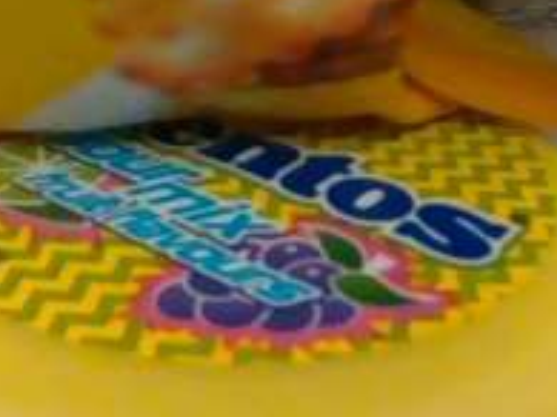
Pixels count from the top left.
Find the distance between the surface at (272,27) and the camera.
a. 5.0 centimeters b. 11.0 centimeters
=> a
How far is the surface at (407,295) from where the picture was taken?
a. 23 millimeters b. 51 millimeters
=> b
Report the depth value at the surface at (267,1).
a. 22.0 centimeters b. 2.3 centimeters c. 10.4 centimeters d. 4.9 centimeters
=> d
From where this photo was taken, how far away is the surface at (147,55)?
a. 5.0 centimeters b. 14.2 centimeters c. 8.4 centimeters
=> a
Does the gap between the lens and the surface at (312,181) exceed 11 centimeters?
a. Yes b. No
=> b
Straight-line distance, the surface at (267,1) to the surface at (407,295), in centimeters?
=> 1.8 centimeters
